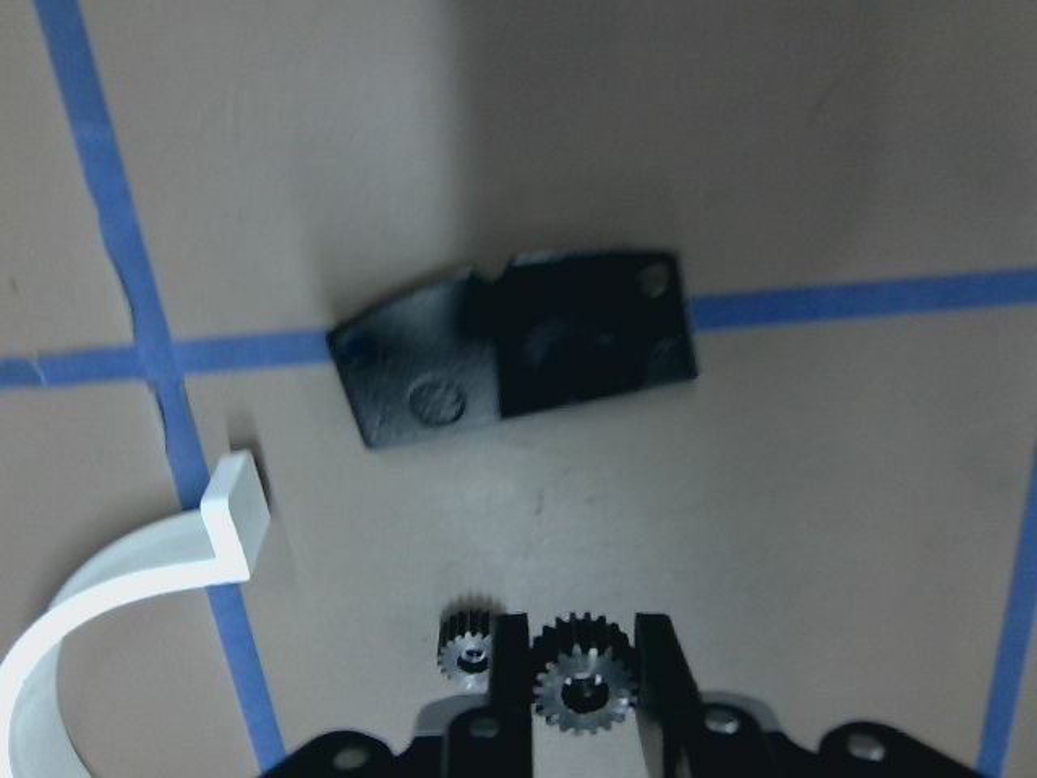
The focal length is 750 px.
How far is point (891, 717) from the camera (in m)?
0.25
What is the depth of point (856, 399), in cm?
20.7
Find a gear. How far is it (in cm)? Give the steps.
Location: (585, 689)
Edge pixels: (537, 673), (634, 673)
Size in pixels = 634 - 537 = 97 px
Physical size ≈ 1.7 cm
Distance = focal length * physical size / size in pixels = 750 * 1.7 / 97 = 13.1 cm
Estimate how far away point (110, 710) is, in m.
0.24
